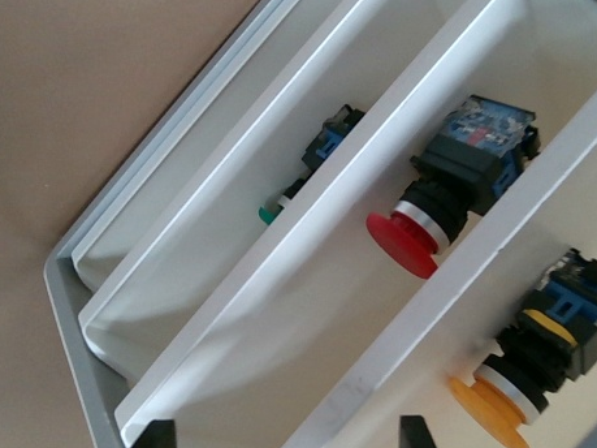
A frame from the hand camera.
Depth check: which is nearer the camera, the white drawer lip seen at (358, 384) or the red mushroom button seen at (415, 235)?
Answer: white drawer lip
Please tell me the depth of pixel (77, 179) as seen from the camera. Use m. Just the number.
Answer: 0.312
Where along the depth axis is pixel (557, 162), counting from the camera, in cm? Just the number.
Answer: 16.1
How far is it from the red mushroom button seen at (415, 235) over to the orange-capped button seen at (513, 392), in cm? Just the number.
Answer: 7.2
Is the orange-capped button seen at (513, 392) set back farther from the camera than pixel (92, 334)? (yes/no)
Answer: no
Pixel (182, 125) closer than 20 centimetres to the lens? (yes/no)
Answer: no
